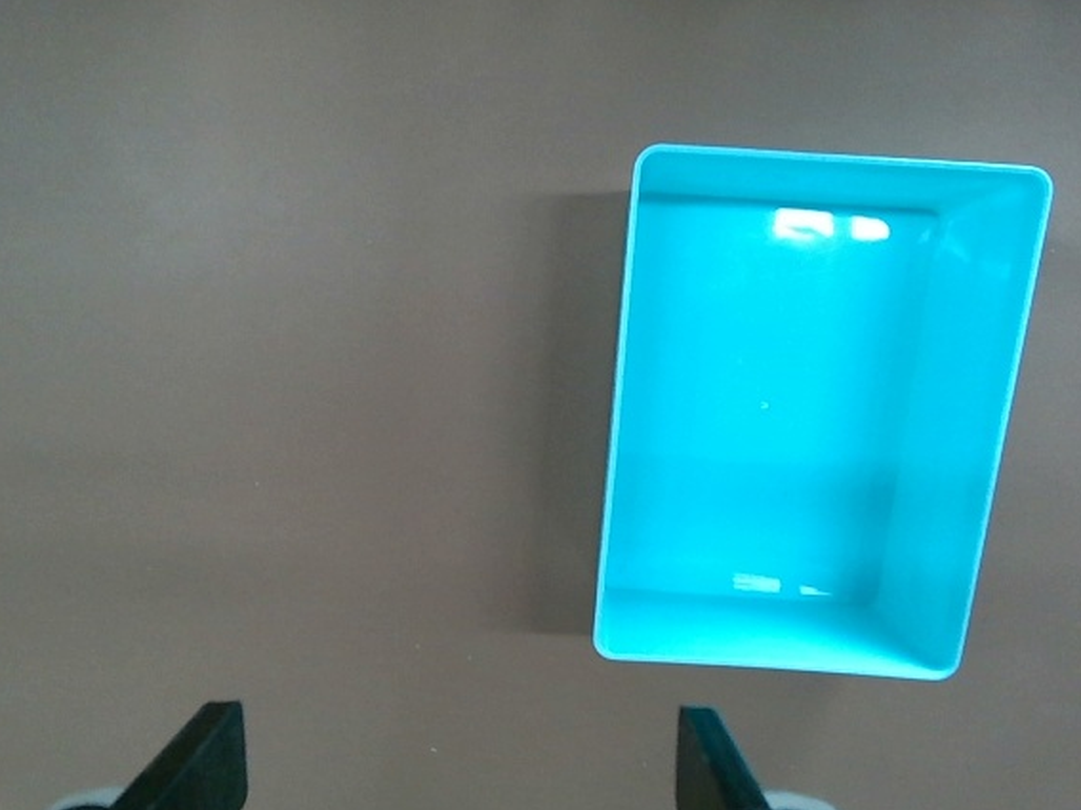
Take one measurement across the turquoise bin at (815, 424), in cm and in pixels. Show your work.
Actual size ~ 31.6 cm
Edge pixels: (800, 670), (844, 157)
Size in the image = sqrt((844 - 800)**2 + (670 - 157)**2) = 515 px
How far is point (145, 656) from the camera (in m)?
0.606
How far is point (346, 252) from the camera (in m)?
0.537
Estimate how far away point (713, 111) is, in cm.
51.0
